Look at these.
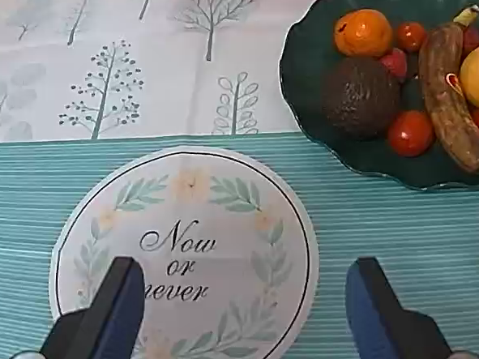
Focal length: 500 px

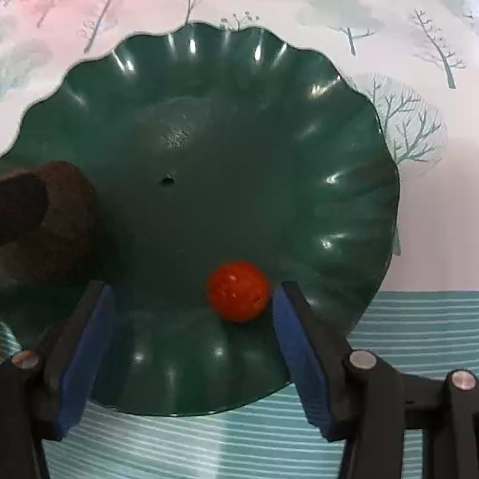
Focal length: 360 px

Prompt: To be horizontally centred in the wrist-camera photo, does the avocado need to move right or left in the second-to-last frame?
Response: left

